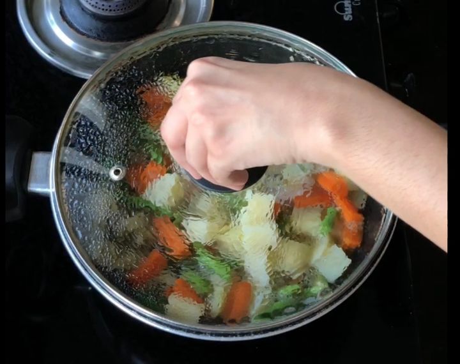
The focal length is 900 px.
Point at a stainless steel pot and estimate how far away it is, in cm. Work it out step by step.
Location: (109, 149)
Edge pixels: (76, 96), (349, 295)
Apparent size = sqrt((349 - 76)^2 + (295 - 96)^2) = 338 px
Physical size: about 27.9 cm
Distance = focal length * physical size / apparent size = 900 * 27.9 / 338 = 74.3 cm
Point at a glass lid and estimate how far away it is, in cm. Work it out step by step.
Location: (189, 219)
Edge pixels: (79, 94), (324, 301)
Apparent size = sqrt((324 - 79)^2 + (301 - 94)^2) = 321 px
Physical size: about 26.0 cm
Distance = focal length * physical size / apparent size = 900 * 26.0 / 321 = 72.9 cm
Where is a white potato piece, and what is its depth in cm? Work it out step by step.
Location: (165, 191)
Edge pixels: (144, 198), (181, 185)
Apparent size = sqrt((181 - 144)^2 + (198 - 185)^2) = 39 px
Physical size: about 3.2 cm
Distance = focal length * physical size / apparent size = 900 * 3.2 / 39 = 73.8 cm
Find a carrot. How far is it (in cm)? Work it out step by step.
Location: (154, 105)
Edge pixels: (149, 85), (159, 125)
Apparent size = sqrt((159 - 149)^2 + (125 - 85)^2) = 41 px
Physical size: about 3.4 cm
Distance = focal length * physical size / apparent size = 900 * 3.4 / 41 = 74.6 cm
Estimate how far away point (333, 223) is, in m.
0.737
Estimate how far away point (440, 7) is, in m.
0.948
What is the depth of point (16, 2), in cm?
83.7
